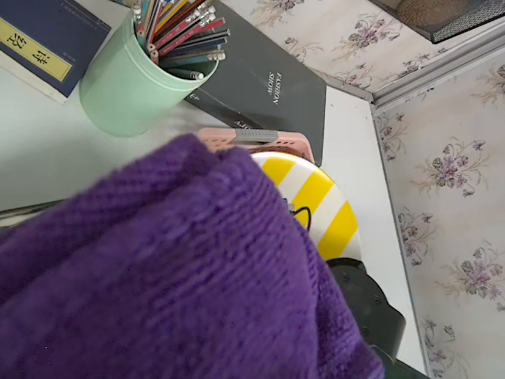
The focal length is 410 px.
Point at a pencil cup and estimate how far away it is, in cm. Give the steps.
Position in the image: (128, 92)
Edges: (98, 52), (174, 106)
Size in the image = √((174 - 98)² + (106 - 52)²) = 93 px
Physical size ≈ 10.1 cm
Depth = focal length · physical size / size in the image = 410 · 10.1 / 93 = 44.5 cm
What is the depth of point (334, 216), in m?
0.60
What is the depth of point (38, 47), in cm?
48.1
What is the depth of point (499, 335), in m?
0.79
